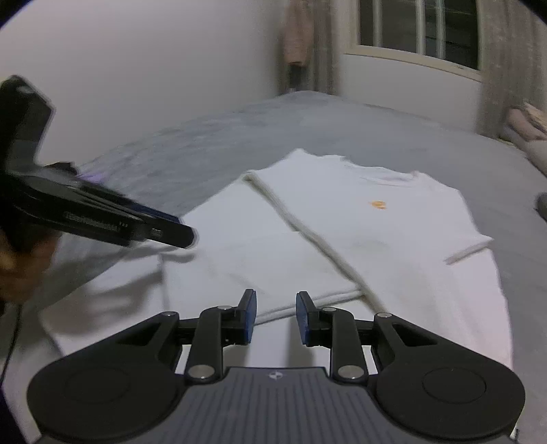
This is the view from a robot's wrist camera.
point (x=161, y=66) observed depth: 116 centimeters
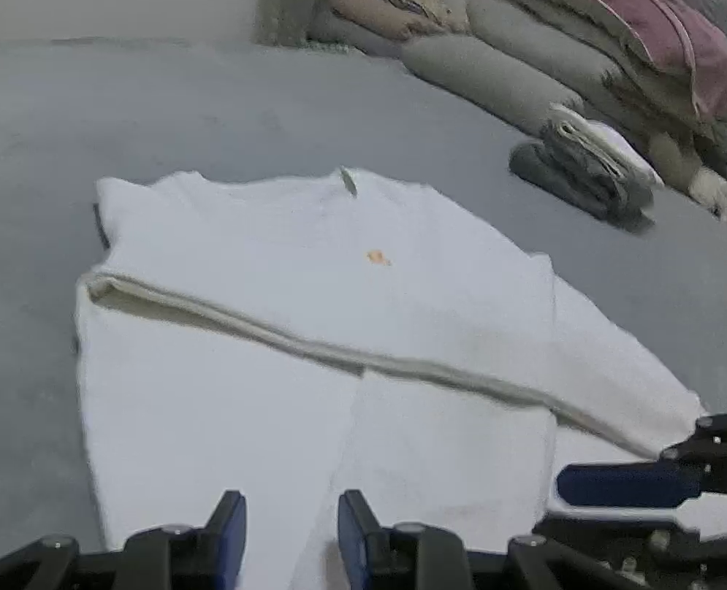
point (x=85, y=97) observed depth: 65 centimeters
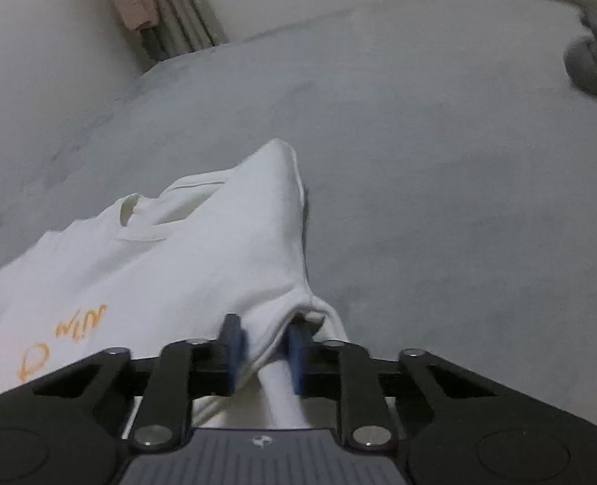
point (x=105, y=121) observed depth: 83 centimeters
